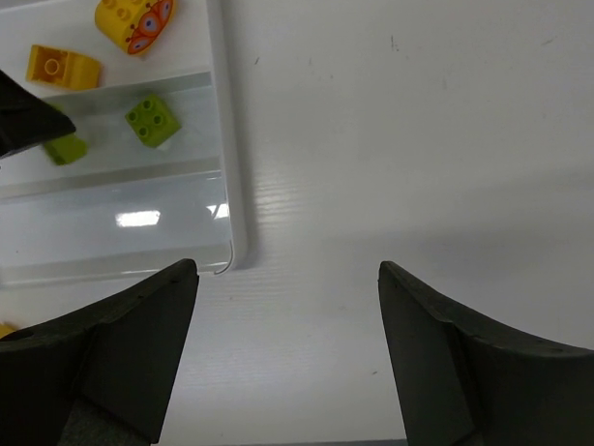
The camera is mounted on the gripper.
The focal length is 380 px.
Camera-wise, point (459,401) or point (229,78), which is closer?
(A) point (459,401) (B) point (229,78)
A
Could you estimate how far point (301,360) is from the camera?
(A) 138 millimeters (B) 524 millimeters (C) 216 millimeters (D) 336 millimeters
D
How far apart, point to point, are point (549,125) and point (301,360)?
(A) 143 millimeters (B) 202 millimeters (C) 286 millimeters
C
